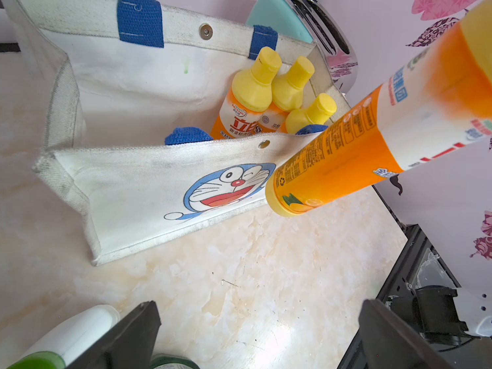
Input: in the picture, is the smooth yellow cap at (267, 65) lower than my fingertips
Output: no
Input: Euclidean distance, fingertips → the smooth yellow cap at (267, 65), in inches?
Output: 9.1 inches
